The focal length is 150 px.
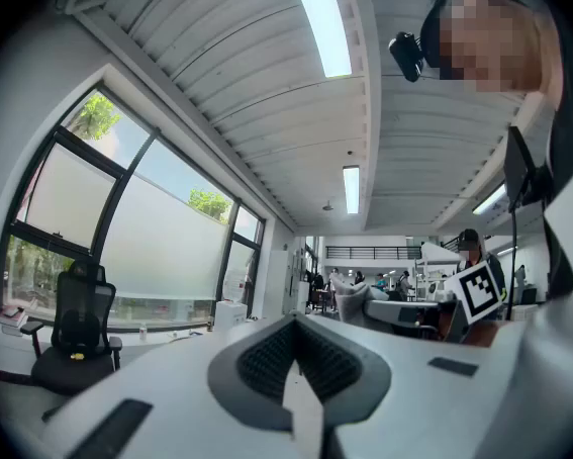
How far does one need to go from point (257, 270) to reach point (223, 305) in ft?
4.86

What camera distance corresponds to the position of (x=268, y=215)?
337.3 cm

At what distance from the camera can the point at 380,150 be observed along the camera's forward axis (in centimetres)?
168.3

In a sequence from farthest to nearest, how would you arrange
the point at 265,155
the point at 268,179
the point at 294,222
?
the point at 294,222, the point at 268,179, the point at 265,155

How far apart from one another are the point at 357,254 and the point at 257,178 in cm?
375.2

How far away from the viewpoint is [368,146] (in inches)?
60.67

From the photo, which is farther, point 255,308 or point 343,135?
point 255,308

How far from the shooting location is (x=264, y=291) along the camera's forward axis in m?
2.87

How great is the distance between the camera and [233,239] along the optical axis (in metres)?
2.65

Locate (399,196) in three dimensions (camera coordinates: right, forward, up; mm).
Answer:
(2103, 2426, 650)

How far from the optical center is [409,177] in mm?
1952

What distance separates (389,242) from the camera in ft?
14.01

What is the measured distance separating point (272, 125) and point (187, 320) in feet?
9.10

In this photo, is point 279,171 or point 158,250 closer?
point 158,250

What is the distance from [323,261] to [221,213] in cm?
349.3

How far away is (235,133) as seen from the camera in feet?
5.95

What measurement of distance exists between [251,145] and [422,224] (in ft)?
13.90

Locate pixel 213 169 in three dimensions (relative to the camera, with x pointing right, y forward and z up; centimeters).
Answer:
(-105.5, 205.7, 88.1)

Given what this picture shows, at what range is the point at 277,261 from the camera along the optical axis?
3.03 metres

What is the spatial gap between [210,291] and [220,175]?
178.2 cm

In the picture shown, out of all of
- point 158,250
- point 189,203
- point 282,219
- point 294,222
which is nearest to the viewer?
point 158,250

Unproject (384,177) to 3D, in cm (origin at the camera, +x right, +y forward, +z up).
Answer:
(154.7, 211.8, 85.6)
